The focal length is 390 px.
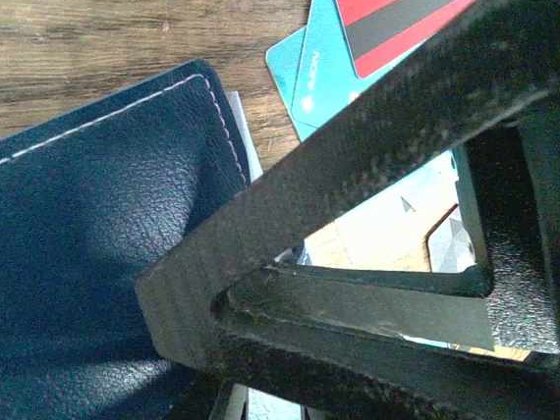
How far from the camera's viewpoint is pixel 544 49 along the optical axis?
0.032 metres

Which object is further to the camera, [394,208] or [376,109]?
[394,208]

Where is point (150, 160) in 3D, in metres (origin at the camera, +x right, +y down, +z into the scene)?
(-0.030, -0.012, 0.090)

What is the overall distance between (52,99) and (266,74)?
0.185 feet

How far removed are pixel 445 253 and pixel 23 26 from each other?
7.25 inches

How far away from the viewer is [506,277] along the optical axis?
0.068m

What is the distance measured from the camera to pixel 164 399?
98mm

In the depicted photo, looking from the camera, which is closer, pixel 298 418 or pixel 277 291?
pixel 277 291

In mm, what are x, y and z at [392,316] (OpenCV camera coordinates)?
(22, 20, 73)

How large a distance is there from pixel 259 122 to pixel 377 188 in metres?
0.074

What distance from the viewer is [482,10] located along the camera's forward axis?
0.110 ft

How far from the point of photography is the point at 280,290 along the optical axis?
8.0cm

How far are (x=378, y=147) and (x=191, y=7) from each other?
0.075 meters

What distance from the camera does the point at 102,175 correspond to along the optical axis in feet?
0.274

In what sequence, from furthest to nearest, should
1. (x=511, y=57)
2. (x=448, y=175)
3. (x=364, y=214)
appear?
(x=448, y=175), (x=364, y=214), (x=511, y=57)

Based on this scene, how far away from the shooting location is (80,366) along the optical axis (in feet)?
0.280

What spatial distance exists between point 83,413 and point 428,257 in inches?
6.03

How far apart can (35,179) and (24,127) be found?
11mm

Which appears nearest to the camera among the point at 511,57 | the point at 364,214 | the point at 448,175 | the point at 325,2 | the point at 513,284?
the point at 511,57

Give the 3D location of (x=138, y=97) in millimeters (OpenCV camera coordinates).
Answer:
(-32, -25, 87)

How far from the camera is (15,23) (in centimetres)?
7.3

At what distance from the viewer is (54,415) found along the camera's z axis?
0.083 metres
